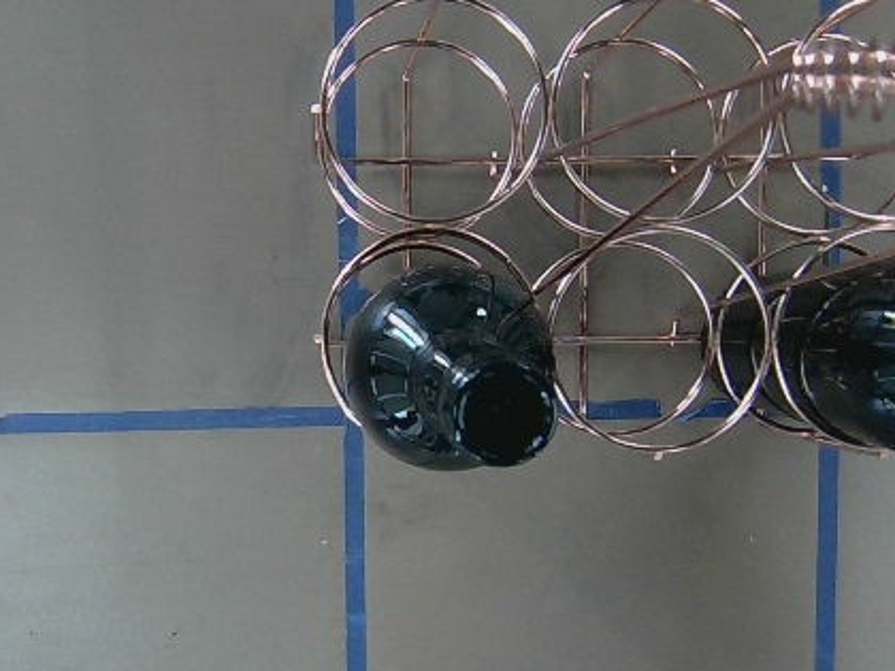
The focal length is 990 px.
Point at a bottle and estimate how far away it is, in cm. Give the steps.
Position in the image: (427, 324)
Opposite edges: (450, 265), (450, 467)
Size in pixels = 467 - 265 = 202 px
True size: about 6.9 cm
Depth = focal length * true size / size in pixels = 990 * 6.9 / 202 = 33.8 cm
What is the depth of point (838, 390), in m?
0.35
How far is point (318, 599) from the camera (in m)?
0.50
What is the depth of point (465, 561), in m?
0.50
